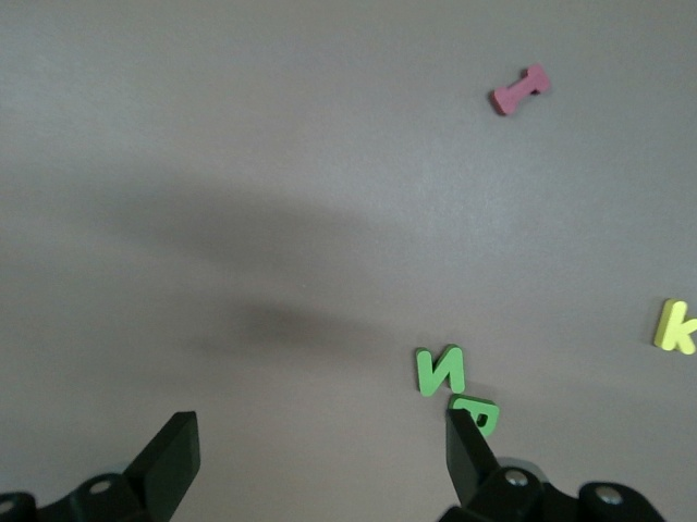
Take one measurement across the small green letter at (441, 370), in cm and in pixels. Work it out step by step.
True size ~ 2.9 cm
Edges: (418, 373), (463, 368)
Apparent size = sqrt((463 - 418)**2 + (373 - 368)**2) = 45 px
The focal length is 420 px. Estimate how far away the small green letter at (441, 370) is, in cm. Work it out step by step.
Depth = focal length * true size / apparent size = 420 * 2.9 / 45 = 27.1 cm
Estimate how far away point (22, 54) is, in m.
0.253
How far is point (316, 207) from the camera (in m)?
0.266
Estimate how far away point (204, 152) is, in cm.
26.1
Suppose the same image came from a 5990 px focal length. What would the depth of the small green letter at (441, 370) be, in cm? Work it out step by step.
Depth = focal length * true size / apparent size = 5990 * 2.9 / 45 = 386.0 cm
